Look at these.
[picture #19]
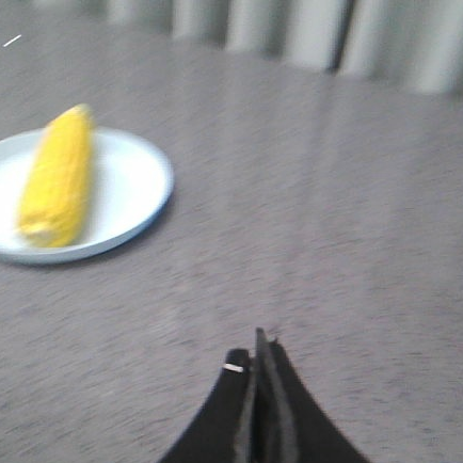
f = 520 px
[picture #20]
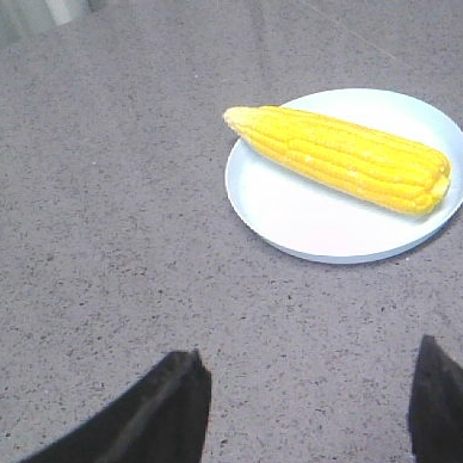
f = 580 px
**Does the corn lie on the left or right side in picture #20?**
right

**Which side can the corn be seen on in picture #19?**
left

